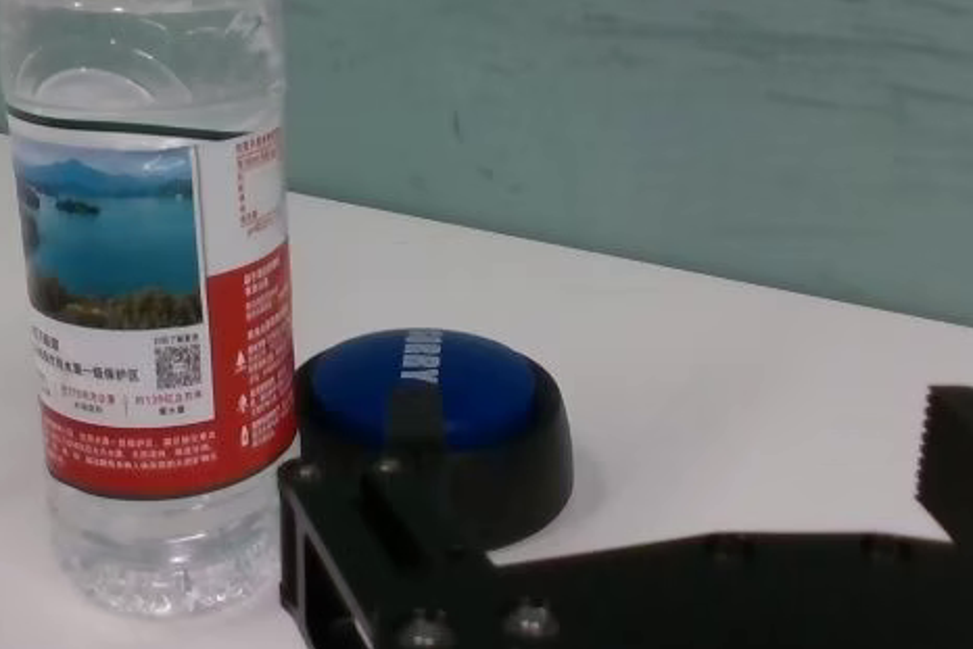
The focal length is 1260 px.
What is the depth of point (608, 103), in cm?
53.6
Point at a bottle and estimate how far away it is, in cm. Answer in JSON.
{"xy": [138, 7], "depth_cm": 25.8}
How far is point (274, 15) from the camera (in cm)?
28.4
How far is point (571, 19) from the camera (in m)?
0.534
